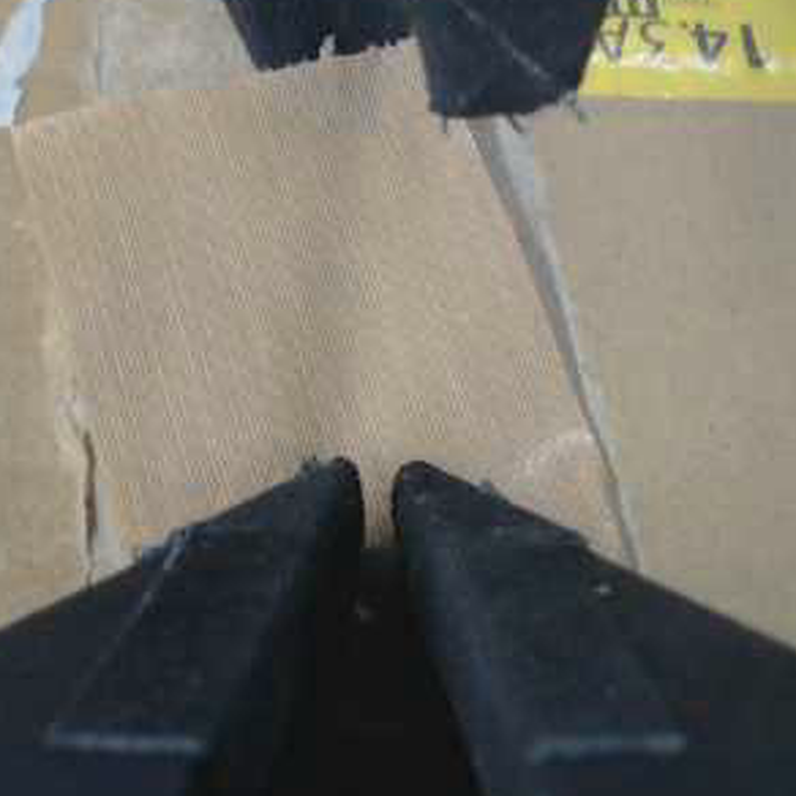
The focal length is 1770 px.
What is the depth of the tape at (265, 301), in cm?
18.8
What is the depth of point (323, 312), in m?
0.189
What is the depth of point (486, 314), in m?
0.187
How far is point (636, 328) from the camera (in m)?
0.190
